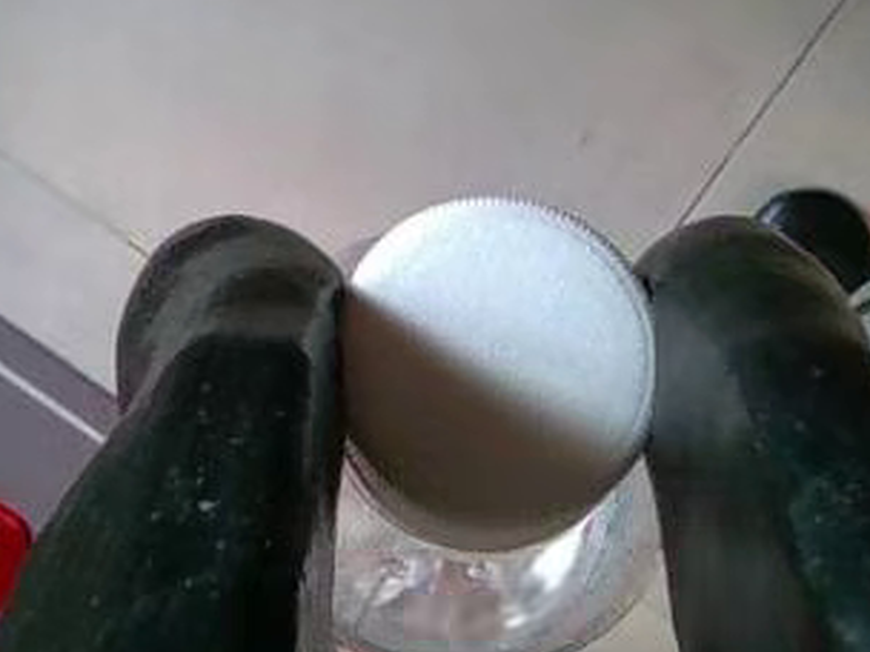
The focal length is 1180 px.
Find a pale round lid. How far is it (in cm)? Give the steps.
Location: (496, 330)
Edge pixels: (497, 201), (497, 547)
Apparent size = 547 - 201 = 346 px
Actual size ~ 2.7 cm
Distance from the camera = focal length * actual size / apparent size = 1180 * 2.7 / 346 = 9.2 cm
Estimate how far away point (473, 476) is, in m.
0.091
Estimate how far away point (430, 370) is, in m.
0.091
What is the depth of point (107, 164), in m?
0.700
